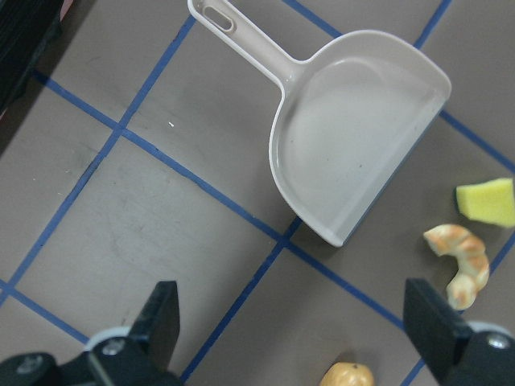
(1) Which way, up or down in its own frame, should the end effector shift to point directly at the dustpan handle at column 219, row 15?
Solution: up
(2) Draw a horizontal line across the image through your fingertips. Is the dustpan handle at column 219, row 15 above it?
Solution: yes
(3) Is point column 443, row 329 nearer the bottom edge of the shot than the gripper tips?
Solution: yes
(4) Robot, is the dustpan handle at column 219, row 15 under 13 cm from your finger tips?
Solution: no
